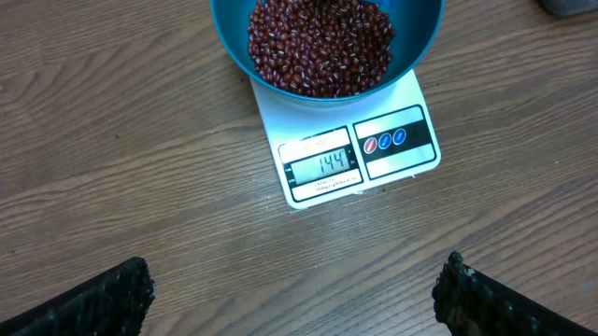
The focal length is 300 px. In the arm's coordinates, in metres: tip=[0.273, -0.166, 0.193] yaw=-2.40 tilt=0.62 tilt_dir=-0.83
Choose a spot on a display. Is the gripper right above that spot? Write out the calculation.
Display: at (327, 163)
Spot straight below the gripper: (298, 237)
Error right in the image ~ 0.027 m
Error up in the image ~ 0.068 m
Image right, in the arm's axes = (cos(yaw), sin(yaw)) = (cos(-2.40), sin(-2.40)) = (-0.737, -0.675)
Image up, in the arm's axes = (-sin(yaw), cos(yaw)) = (0.675, -0.737)
Move = error right * image right + error up * image up = 0.027 * (-0.737, -0.675) + 0.068 * (0.675, -0.737) = (0.026, -0.068) m
New position = tip + move = (0.273, -0.166) + (0.026, -0.068) = (0.299, -0.234) m
Distance to move = sqrt(0.026**2 + (-0.068)**2) = 0.073 m
Lined up (within 0.02 m)? 0.073 >= 0.02, so no
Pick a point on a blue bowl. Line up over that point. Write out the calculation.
Blue bowl: at (416, 14)
Spot straight below the gripper: (298, 237)
Error right in the image ~ 0.091 m
Error up in the image ~ 0.175 m
Image right, in the arm's axes = (cos(yaw), sin(yaw)) = (cos(-2.40), sin(-2.40)) = (-0.737, -0.675)
Image up, in the arm's axes = (-sin(yaw), cos(yaw)) = (0.675, -0.737)
Move = error right * image right + error up * image up = 0.091 * (-0.737, -0.675) + 0.175 * (0.675, -0.737) = (0.051, -0.190) m
New position = tip + move = (0.273, -0.166) + (0.051, -0.190) = (0.324, -0.356) m
Distance to move = sqrt(0.051**2 + (-0.190)**2) = 0.197 m
Lined up before the move (within 0.02 m)? 0.197 >= 0.02, so no
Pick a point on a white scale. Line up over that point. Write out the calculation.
White scale: at (349, 147)
Spot straight below the gripper: (298, 237)
Error right in the image ~ 0.047 m
Error up in the image ~ 0.083 m
Image right, in the arm's axes = (cos(yaw), sin(yaw)) = (cos(-2.40), sin(-2.40)) = (-0.737, -0.675)
Image up, in the arm's axes = (-sin(yaw), cos(yaw)) = (0.675, -0.737)
Move = error right * image right + error up * image up = 0.047 * (-0.737, -0.675) + 0.083 * (0.675, -0.737) = (0.021, -0.093) m
New position = tip + move = (0.273, -0.166) + (0.021, -0.093) = (0.294, -0.259) m
Distance to move = sqrt(0.021**2 + (-0.093)**2) = 0.095 m
Lined up before the move (within 0.02 m)? 0.095 >= 0.02, so no
